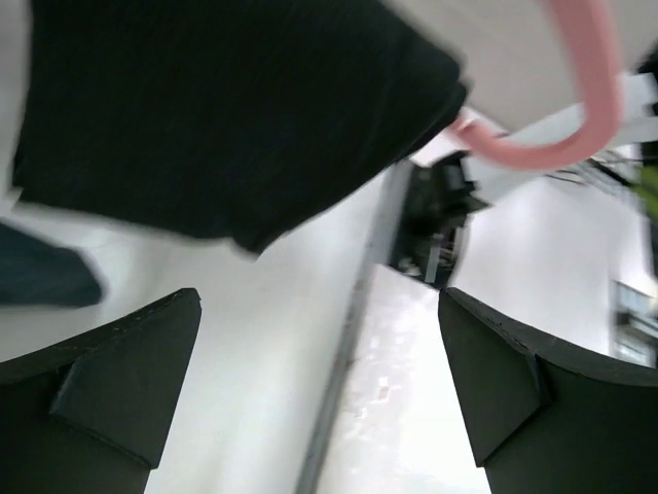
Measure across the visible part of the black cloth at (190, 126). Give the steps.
Physical span ≈ 20.0 cm
Edges: (23, 126), (445, 126)
Apparent span = 445 − 23 = 422 px
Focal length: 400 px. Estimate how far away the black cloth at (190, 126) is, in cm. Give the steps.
Depth = focal length × physical span ÷ apparent span = 400 × 20.0 ÷ 422 = 19.0 cm
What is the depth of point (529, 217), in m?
0.751
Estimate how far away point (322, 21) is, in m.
0.164
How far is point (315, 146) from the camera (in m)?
0.205
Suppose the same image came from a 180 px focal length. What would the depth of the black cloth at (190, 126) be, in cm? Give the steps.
Depth = focal length × physical span ÷ apparent span = 180 × 20.0 ÷ 422 = 8.5 cm
